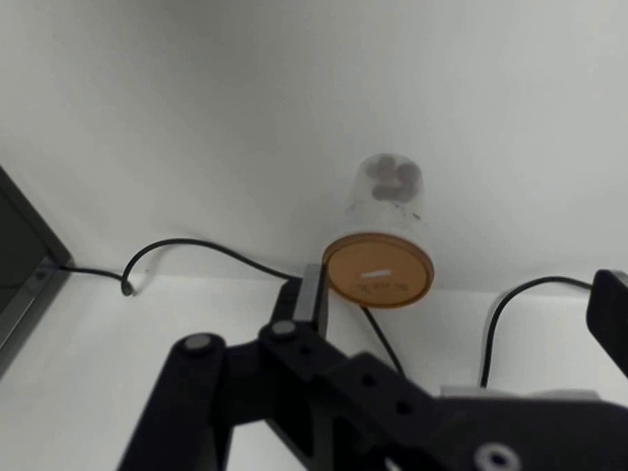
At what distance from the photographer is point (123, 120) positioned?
519 millimetres

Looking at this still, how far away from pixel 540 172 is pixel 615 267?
178mm

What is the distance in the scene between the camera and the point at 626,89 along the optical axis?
386 mm

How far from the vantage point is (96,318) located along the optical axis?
695mm

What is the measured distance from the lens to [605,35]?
36.0 cm

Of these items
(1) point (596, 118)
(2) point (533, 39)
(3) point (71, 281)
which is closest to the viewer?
(2) point (533, 39)

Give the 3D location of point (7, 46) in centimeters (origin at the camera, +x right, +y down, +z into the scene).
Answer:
(-29.3, -18.2, 48.1)

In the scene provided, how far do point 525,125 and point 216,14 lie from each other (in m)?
0.293

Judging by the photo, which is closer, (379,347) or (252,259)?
(379,347)

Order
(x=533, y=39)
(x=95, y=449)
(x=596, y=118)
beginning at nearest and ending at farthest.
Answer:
(x=533, y=39) → (x=596, y=118) → (x=95, y=449)

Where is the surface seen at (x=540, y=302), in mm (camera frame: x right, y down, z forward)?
(291, 87, 591)

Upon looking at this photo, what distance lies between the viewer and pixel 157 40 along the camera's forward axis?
44.3 centimetres

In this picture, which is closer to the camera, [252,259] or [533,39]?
[533,39]

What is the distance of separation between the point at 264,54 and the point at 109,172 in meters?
0.264

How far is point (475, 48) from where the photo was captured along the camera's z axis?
15.26 inches

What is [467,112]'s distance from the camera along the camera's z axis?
0.431 meters

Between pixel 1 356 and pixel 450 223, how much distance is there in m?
0.596

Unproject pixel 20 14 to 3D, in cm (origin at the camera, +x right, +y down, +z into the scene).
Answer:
(-26.5, -20.1, 45.2)

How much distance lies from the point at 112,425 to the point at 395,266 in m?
0.404

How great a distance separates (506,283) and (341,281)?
0.272 metres

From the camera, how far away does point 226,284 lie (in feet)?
2.284

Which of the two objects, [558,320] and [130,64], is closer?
[130,64]

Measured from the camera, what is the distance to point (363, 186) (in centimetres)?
47.4
